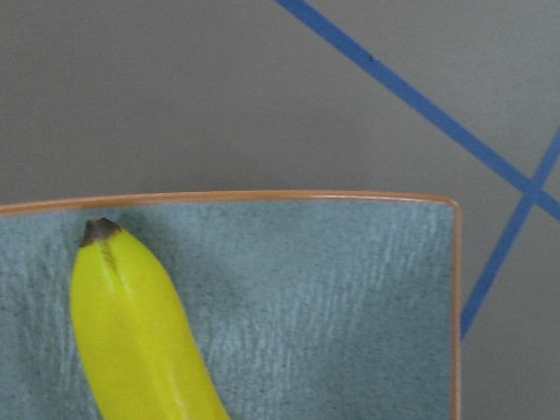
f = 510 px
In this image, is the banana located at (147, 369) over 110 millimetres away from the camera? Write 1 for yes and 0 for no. 1
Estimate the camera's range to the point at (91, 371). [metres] About 0.187 metres.
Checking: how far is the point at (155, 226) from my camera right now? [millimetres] Looks like 202 millimetres.
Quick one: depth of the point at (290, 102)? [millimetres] 274 millimetres from the camera.
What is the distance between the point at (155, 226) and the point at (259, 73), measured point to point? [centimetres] The distance is about 11.0 centimetres.
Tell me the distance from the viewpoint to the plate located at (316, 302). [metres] Maybe 0.230 metres.
